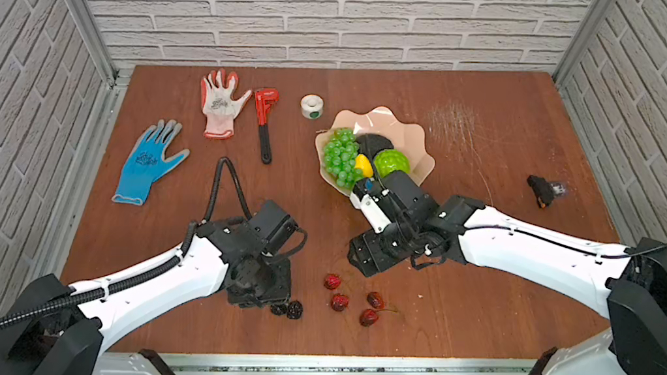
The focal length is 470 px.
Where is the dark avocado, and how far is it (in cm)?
(371, 144), 103.1 cm
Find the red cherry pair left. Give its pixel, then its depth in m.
(332, 282), 0.873 m
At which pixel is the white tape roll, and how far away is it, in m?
(312, 105), 1.149 m
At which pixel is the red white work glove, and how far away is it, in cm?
(221, 104), 116.1 cm
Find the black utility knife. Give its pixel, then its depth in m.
(544, 191), 1.015 m
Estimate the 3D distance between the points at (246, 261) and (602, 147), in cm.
92.8
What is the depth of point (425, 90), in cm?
122.6
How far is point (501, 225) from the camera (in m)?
0.576
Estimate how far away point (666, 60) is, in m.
0.916
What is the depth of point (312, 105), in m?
1.149
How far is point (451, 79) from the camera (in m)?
1.257
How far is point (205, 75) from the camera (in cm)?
121.5
